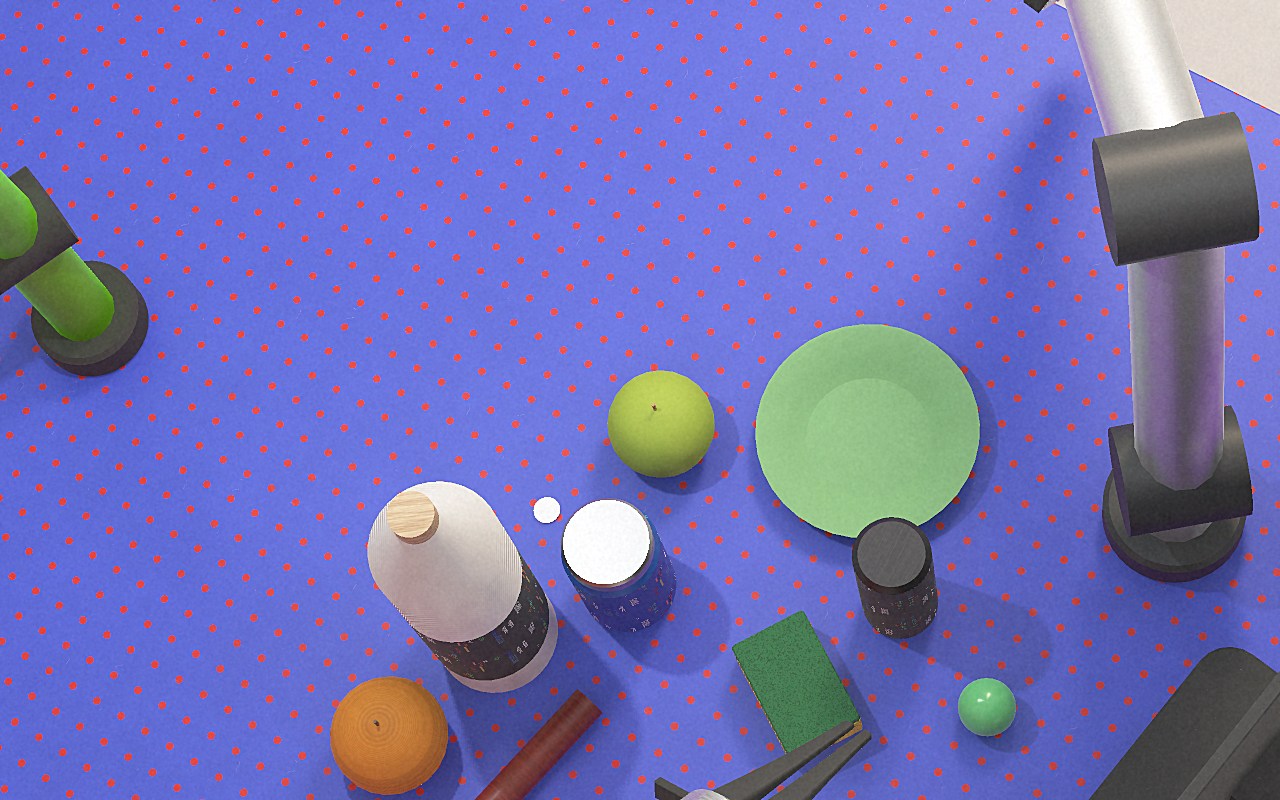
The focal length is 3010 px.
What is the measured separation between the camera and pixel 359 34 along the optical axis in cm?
230.6

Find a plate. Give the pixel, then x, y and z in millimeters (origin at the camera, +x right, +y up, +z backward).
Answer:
(867, 429), at (163, -21, -2152)

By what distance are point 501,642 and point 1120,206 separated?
554mm

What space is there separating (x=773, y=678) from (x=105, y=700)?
0.49m

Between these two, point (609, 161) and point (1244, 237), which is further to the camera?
point (609, 161)

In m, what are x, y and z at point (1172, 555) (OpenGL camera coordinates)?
(0.366, -0.107, -2.065)

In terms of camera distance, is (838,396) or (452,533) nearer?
(452,533)

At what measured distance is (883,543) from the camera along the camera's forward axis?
1991mm

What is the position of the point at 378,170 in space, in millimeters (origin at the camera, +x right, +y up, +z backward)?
(-197, 173, -2268)

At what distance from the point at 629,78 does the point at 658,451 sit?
0.32 metres

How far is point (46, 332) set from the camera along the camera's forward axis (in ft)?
7.29

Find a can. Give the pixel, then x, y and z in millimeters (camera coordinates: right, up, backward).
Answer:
(895,577), at (168, -117, -1983)

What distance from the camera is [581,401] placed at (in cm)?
219.1

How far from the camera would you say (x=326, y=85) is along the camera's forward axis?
2.30 metres

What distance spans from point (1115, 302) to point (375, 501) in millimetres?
554

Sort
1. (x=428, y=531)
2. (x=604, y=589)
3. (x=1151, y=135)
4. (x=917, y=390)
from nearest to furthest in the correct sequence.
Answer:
(x=1151, y=135), (x=428, y=531), (x=604, y=589), (x=917, y=390)

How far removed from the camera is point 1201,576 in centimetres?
208.5

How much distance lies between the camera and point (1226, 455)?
6.454ft

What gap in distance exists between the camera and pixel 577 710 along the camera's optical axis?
2.09 metres
